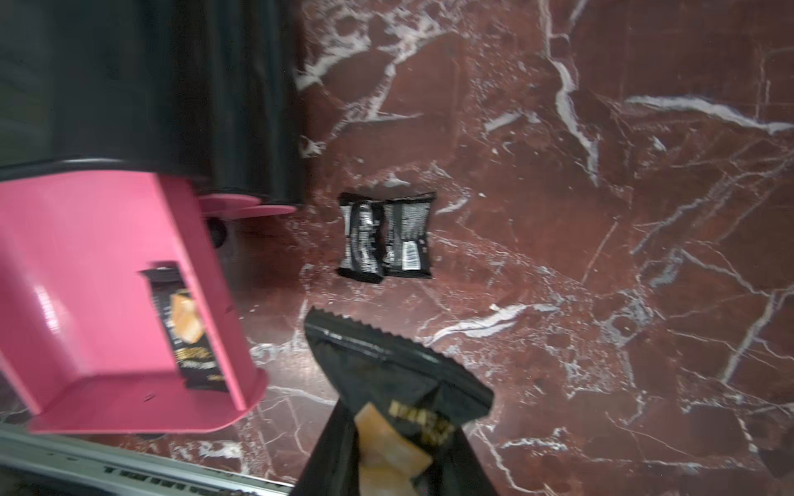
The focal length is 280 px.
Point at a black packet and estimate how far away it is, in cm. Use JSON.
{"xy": [183, 326], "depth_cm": 18.0}
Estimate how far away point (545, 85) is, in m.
0.259
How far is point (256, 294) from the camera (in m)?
0.301
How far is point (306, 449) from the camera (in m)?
0.295
